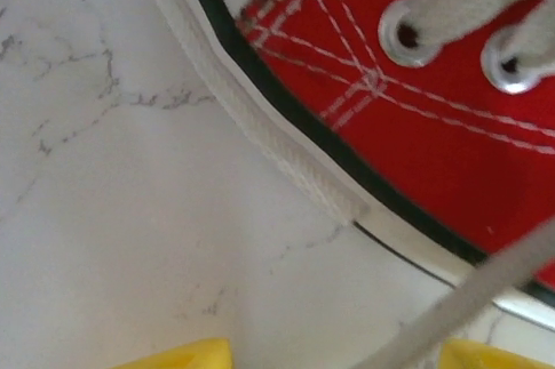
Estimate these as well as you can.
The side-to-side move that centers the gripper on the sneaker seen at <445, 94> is 1.7 cm right.
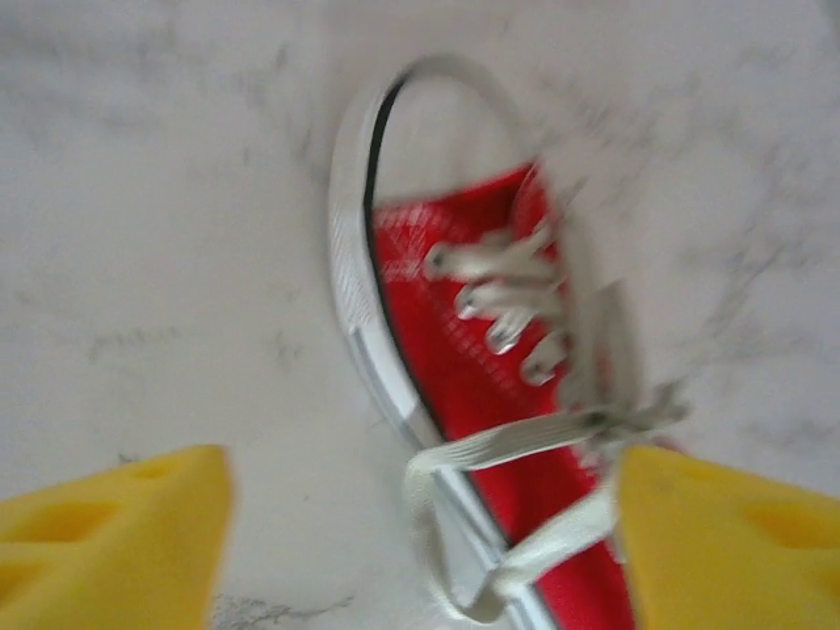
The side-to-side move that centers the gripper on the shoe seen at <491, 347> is 2.2 cm right.
